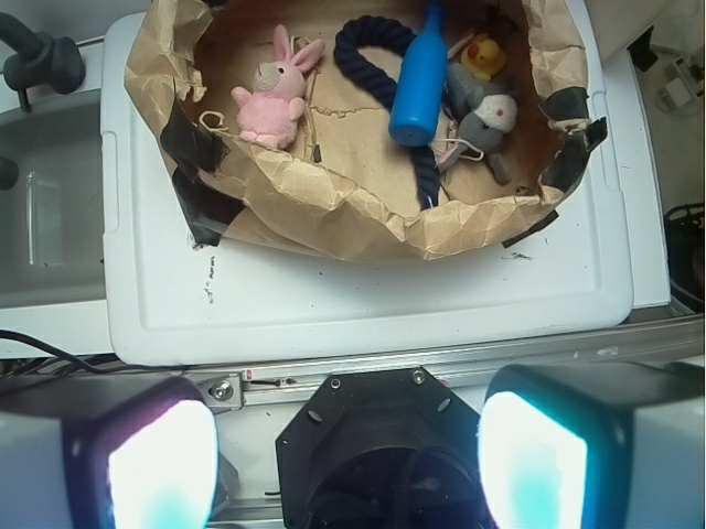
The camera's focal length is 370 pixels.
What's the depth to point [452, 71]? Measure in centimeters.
25.7 centimeters from the camera.
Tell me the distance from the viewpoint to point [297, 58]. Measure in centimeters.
Around 27.1 centimeters.
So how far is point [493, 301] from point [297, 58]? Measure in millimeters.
That's roughly 240 millimeters.
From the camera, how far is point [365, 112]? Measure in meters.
The camera is 0.286 meters from point [365, 112].
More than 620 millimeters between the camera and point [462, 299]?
no
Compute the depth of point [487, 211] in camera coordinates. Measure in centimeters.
It's 18.6 centimeters away.
